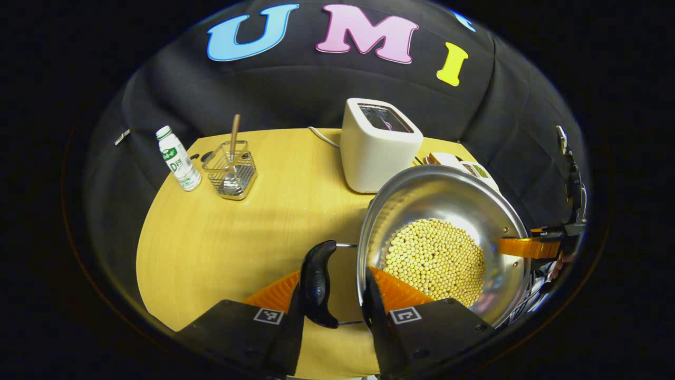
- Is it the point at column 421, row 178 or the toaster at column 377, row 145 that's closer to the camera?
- the point at column 421, row 178
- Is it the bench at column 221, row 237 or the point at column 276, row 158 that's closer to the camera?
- the bench at column 221, row 237
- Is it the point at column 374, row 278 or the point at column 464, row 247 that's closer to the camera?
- the point at column 374, row 278
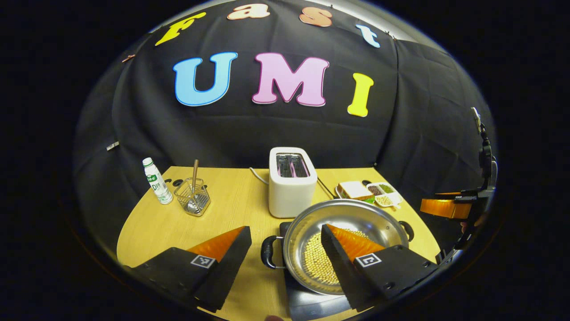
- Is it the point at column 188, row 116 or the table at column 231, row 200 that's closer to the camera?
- the table at column 231, row 200
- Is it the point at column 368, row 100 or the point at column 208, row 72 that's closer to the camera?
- the point at column 208, row 72
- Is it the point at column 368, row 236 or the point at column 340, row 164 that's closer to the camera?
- the point at column 368, row 236
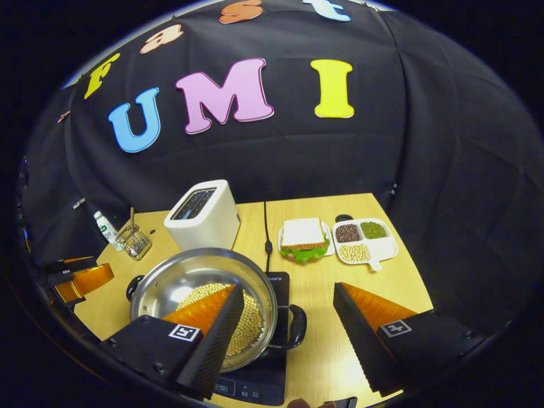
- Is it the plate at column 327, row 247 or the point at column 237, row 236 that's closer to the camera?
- the plate at column 327, row 247
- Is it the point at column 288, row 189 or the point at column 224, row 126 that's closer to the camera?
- the point at column 224, row 126
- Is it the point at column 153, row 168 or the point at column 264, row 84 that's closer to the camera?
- the point at column 264, row 84
